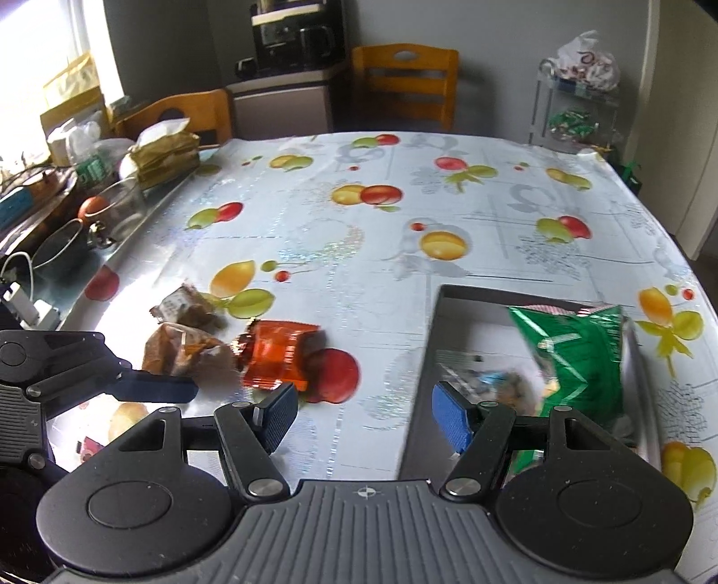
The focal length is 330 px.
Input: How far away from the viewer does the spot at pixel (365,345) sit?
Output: About 29.0 cm.
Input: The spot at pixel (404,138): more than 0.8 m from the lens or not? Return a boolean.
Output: False
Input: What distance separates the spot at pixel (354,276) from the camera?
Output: About 34.8 cm.
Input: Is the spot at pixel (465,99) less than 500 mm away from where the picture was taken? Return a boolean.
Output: False
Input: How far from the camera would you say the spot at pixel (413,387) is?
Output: About 26.0 cm.
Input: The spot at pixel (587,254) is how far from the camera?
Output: About 35.1 cm.
